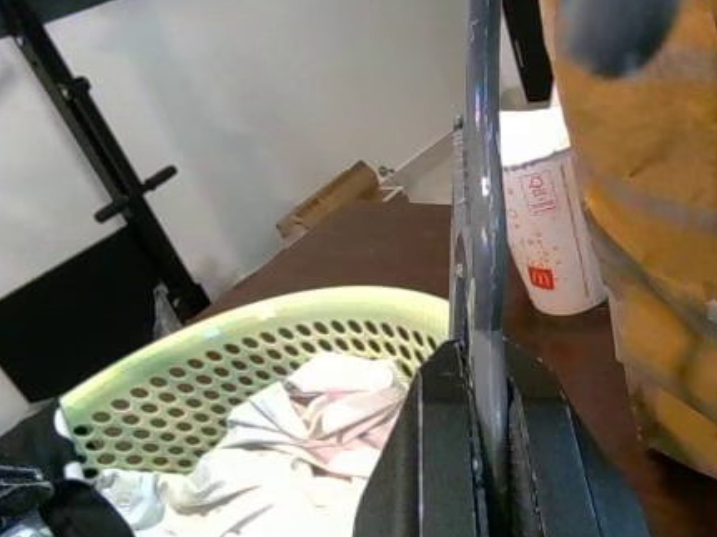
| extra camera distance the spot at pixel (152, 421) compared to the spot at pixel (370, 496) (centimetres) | 34 |
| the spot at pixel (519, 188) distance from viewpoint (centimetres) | 41 |
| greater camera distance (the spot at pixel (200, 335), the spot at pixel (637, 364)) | spot at pixel (200, 335) |
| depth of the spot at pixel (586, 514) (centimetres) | 7 |
